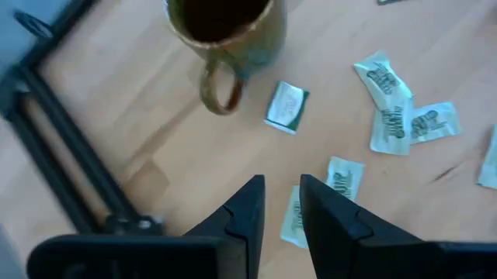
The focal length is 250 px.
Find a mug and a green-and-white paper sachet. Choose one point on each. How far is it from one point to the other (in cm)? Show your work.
Mug: pixel (235, 43), depth ≈ 18.9 cm
Green-and-white paper sachet: pixel (436, 124), depth ≈ 24.9 cm
Gap in the image plane ≈ 20.5 cm
Depth gap = 24.9 - 18.9 = 6.0 cm
Distance = √(gap in the image plane² + depth gap²) = √(20.5² + 6.0²) = 21.4 cm
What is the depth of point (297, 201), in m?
0.28
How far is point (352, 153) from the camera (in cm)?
26.6
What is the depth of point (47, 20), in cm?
37.9
